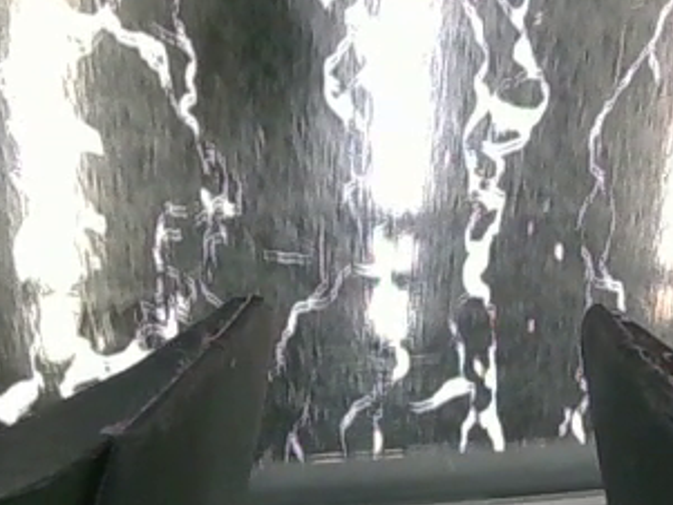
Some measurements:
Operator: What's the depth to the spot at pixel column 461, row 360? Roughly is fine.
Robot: about 0.32 m
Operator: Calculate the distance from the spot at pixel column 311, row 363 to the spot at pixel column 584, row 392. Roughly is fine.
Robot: about 0.11 m
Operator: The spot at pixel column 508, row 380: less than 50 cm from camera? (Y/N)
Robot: Y
